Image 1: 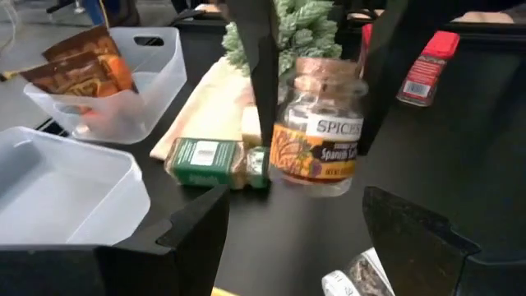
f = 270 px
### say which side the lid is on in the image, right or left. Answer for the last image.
Right

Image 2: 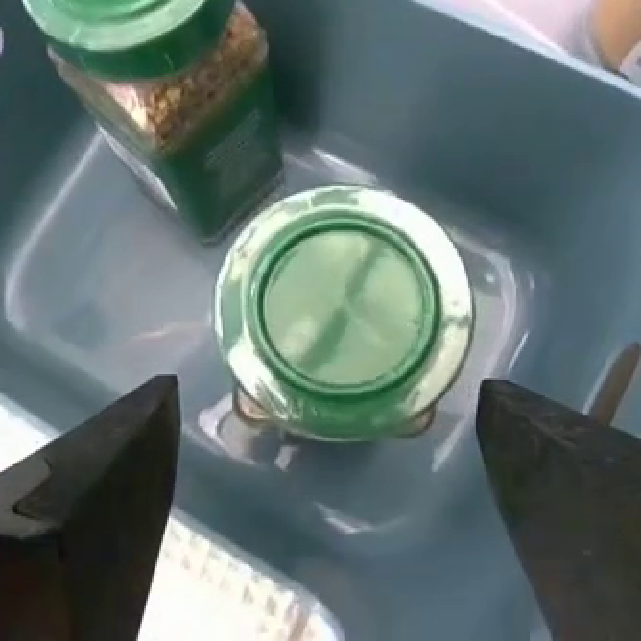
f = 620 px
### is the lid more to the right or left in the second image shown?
Left

